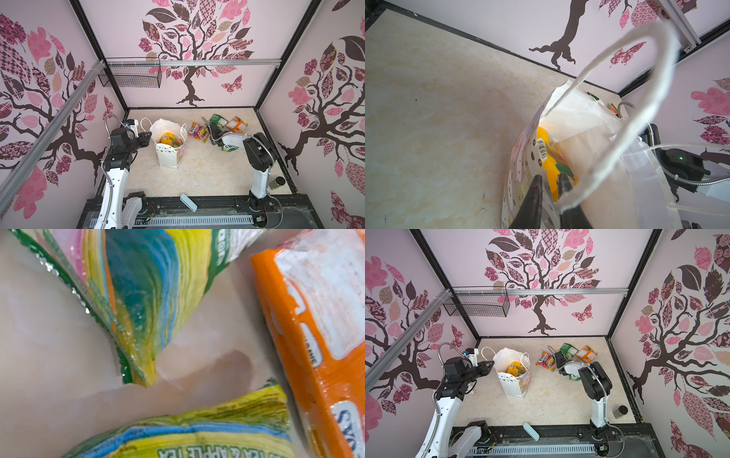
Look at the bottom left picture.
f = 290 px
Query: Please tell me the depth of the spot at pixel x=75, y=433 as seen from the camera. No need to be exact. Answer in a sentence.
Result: The distance between the lens and the spot at pixel x=75, y=433 is 106 mm.
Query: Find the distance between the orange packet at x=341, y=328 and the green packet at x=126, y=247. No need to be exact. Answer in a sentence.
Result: Measured in 3D, the distance from the orange packet at x=341, y=328 to the green packet at x=126, y=247 is 125 mm.
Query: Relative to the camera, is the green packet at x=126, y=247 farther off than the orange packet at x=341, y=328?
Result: nope
